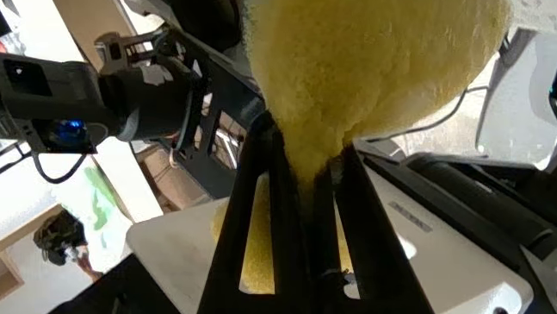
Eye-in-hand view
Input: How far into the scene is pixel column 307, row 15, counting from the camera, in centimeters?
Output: 10.1
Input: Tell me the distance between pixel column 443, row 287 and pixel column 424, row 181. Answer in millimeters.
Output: 152
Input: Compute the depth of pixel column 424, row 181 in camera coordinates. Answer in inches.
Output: 20.2
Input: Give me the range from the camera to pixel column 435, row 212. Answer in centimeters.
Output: 46.4
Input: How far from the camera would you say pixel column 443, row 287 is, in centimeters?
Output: 37.8
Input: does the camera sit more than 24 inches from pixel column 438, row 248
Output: No
